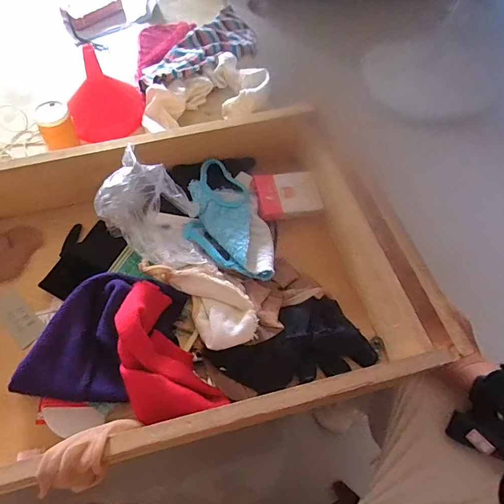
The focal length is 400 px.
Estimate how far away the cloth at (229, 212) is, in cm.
51.8
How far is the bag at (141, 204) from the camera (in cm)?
47.5
